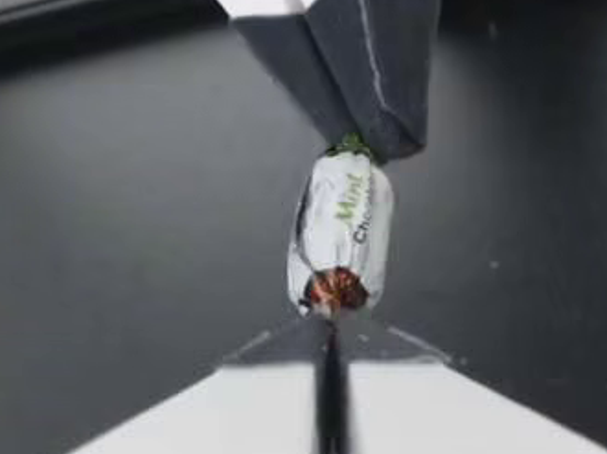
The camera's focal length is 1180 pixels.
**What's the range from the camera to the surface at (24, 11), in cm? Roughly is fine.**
The surface at (24, 11) sits about 64 cm away.

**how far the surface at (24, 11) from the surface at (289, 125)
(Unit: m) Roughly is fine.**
Straight line: 0.20 m.

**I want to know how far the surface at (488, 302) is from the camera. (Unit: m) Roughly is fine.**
Roughly 0.41 m from the viewpoint.

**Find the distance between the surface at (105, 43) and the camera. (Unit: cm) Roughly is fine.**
The depth is 63 cm.

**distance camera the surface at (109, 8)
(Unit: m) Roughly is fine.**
I'd estimate 0.63 m.

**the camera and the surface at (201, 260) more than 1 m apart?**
No.

